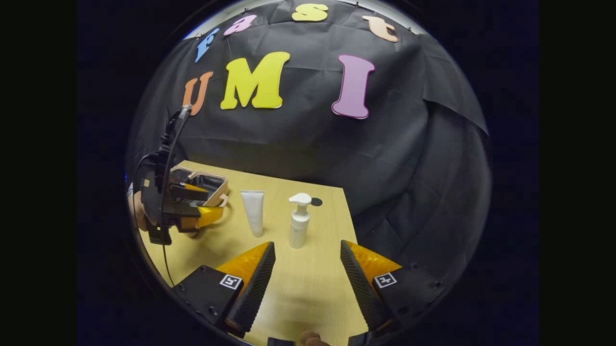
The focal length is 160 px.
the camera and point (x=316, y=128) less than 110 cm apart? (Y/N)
Y
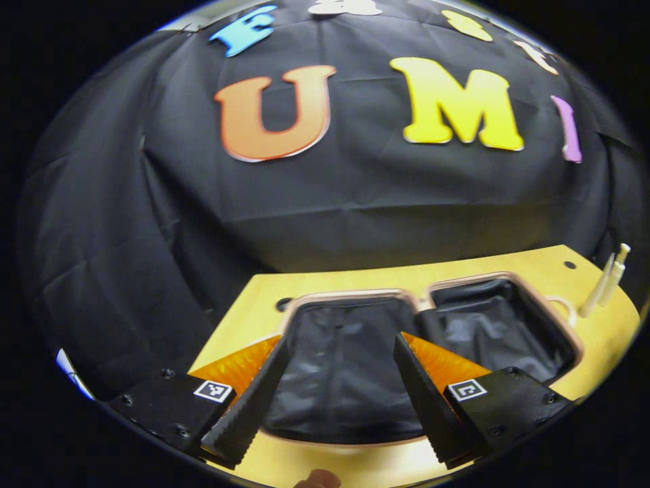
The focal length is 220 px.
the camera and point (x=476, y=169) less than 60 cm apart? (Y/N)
Y
